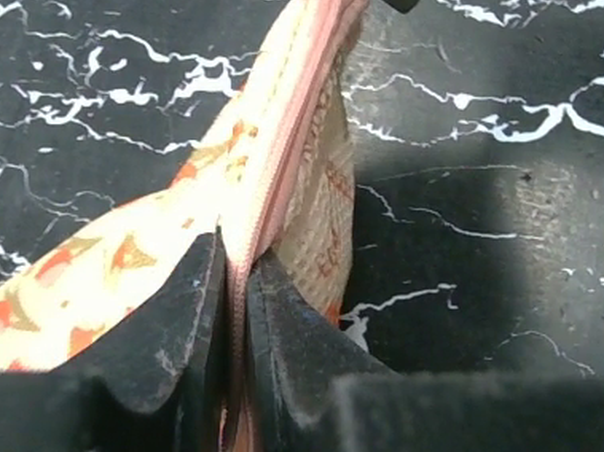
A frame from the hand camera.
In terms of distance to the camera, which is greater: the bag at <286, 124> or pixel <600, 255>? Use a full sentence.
In terms of distance to the camera, between the bag at <286, 124> and pixel <600, 255> the larger belongs to pixel <600, 255>.
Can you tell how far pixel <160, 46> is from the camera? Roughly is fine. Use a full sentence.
The estimated depth of pixel <160, 46> from the camera is 376 millimeters.
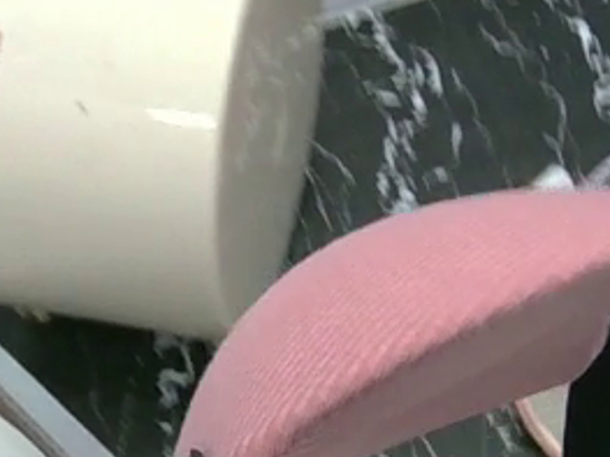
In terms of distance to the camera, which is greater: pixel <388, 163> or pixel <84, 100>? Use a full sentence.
In terms of distance to the camera, between pixel <388, 163> and pixel <84, 100> the larger belongs to pixel <388, 163>.
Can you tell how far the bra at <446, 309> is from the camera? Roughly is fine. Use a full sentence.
The estimated depth of the bra at <446, 309> from the camera is 139 millimeters.
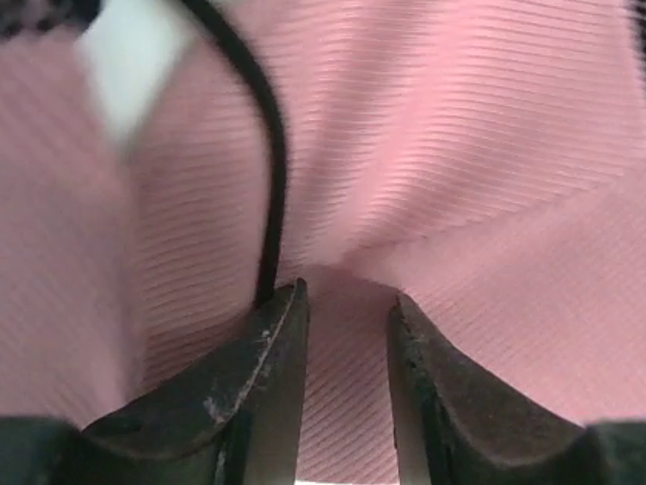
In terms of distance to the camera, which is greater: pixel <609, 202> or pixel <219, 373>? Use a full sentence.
In terms of distance to the camera, between pixel <609, 202> and pixel <219, 373> the larger belongs to pixel <609, 202>.
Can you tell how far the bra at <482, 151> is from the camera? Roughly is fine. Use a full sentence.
The estimated depth of the bra at <482, 151> from the camera is 137 millimeters.
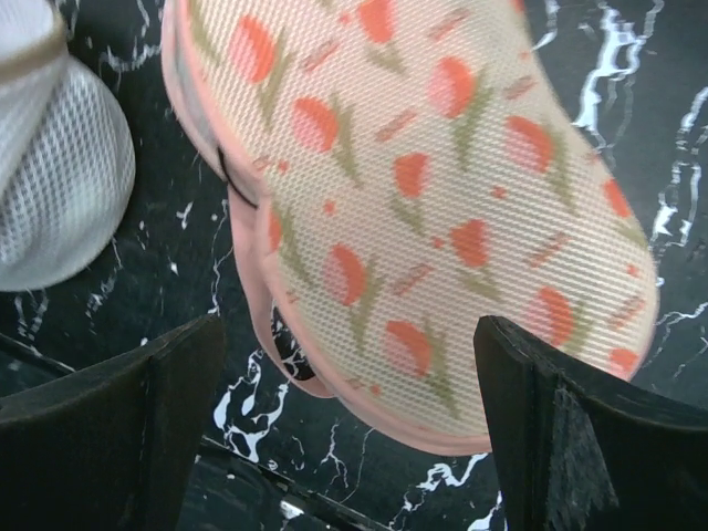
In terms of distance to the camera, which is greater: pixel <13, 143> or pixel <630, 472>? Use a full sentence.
In terms of distance to the camera, between pixel <13, 143> and pixel <630, 472> the larger belongs to pixel <13, 143>.
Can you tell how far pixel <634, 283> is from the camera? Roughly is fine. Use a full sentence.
The estimated depth of pixel <634, 283> from the camera is 223 millimeters.
